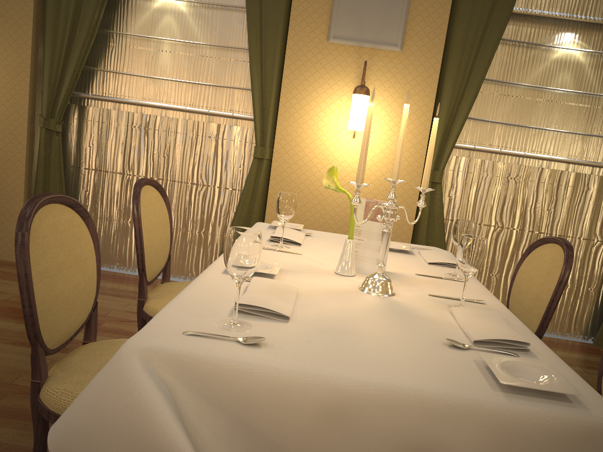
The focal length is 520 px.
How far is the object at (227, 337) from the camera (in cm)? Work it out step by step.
Edge pixels: (182, 334), (263, 340)
Actual span ≈ 17.7 cm
Apparent span = √((263 − 182)² + (340 − 334)²) = 81 px
Depth = focal length × actual span / apparent span = 520 × 17.7 / 81 = 113.6 cm
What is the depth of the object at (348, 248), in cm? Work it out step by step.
Edge pixels: (333, 165), (349, 276)
Actual span ≈ 39.8 cm
Apparent span = √((349 − 333)² + (276 − 165)²) = 112 px
Depth = focal length × actual span / apparent span = 520 × 39.8 / 112 = 184.8 cm
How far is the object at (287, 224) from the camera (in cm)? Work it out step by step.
Edge pixels: (271, 222), (303, 227)
Actual span ≈ 16.5 cm
Apparent span = √((303 − 271)² + (227 − 222)²) = 32 px
Depth = focal length × actual span / apparent span = 520 × 16.5 / 32 = 268.1 cm
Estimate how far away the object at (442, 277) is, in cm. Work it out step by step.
Edge pixels: (416, 273), (463, 279)
Actual span ≈ 18.4 cm
Apparent span = √((463 − 416)² + (279 − 273)²) = 47 px
Depth = focal length × actual span / apparent span = 520 × 18.4 / 47 = 203.6 cm
